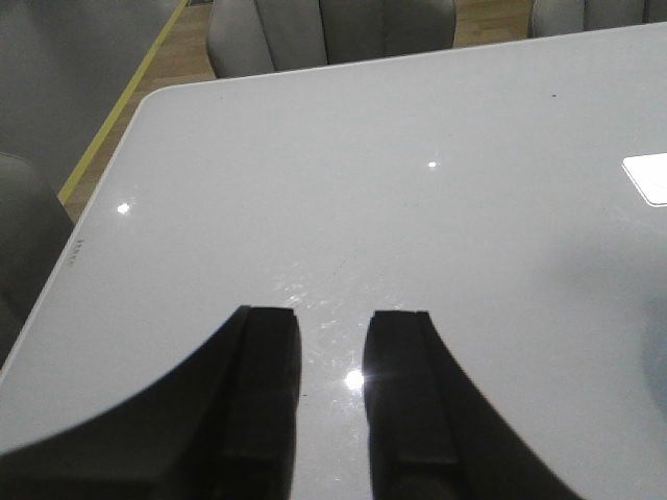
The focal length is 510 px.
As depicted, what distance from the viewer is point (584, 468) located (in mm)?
352

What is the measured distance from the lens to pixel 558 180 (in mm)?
567

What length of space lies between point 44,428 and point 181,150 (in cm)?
40.2

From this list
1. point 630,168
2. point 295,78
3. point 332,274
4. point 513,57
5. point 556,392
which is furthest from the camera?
point 295,78

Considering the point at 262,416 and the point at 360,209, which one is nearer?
the point at 262,416

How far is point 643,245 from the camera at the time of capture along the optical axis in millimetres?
484

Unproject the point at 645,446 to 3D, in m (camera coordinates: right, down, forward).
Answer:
(0.215, 0.152, 0.356)

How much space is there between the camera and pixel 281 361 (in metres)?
0.093

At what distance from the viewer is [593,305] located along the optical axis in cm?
44.4

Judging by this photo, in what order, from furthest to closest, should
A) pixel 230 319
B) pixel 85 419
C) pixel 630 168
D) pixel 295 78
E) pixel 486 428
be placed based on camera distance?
1. pixel 295 78
2. pixel 630 168
3. pixel 85 419
4. pixel 230 319
5. pixel 486 428

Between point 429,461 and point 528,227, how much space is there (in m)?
0.490

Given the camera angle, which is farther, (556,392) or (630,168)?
(630,168)

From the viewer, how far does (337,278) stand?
508mm

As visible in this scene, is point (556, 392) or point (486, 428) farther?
point (556, 392)

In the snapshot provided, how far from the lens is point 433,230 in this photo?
0.538m

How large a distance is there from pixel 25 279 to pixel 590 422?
74.0 cm

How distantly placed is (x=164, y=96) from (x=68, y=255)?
35.8 cm

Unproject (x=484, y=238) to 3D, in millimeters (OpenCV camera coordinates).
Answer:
(152, 11, 520)

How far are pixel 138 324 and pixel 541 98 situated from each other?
0.572 meters

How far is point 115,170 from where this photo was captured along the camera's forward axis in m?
0.707

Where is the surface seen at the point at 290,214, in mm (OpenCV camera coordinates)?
(-51, -15, 591)

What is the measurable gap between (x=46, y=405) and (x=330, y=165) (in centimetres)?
39.5

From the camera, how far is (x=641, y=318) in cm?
42.9
